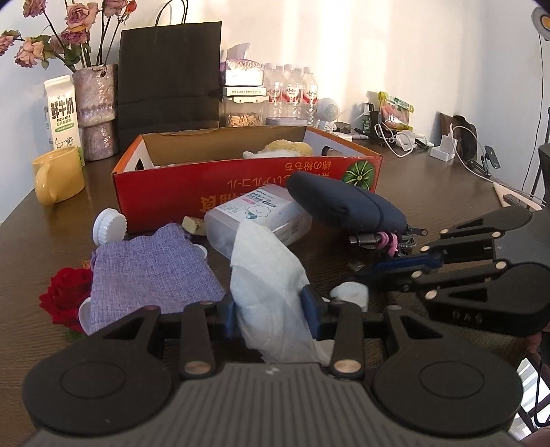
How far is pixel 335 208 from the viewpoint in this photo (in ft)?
0.60

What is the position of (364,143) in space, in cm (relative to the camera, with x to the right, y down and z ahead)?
(29.5, -27.9, 76.6)

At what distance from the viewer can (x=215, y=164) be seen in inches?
9.58

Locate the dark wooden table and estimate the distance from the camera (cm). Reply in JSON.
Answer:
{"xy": [429, 192], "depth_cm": 42.8}

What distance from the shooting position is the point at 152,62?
460 millimetres

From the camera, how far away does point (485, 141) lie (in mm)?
1225

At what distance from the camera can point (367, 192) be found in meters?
0.24

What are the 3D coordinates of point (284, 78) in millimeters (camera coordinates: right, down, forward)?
(30, -458, 683)

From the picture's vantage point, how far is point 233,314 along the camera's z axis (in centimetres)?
10.9

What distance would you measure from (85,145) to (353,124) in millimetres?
867

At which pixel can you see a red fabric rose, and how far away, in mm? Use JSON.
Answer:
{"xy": [65, 292], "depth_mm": 131}

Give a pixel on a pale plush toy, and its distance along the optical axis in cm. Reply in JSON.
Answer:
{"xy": [288, 148], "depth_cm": 36.9}

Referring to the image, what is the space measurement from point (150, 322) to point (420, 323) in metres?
0.10

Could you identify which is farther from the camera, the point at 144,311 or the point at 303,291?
the point at 303,291

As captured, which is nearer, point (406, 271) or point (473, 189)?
point (406, 271)

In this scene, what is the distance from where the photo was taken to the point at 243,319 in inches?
4.63

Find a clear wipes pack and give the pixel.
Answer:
[261, 216]

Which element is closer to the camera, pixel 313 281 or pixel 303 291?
pixel 303 291

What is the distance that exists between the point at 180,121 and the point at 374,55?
74.9cm

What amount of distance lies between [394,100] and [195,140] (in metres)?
0.83

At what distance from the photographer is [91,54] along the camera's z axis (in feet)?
1.27

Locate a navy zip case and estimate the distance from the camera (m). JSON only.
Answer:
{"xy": [347, 206], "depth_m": 0.187}

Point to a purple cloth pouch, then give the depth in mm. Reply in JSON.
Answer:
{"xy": [151, 271], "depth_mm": 189}
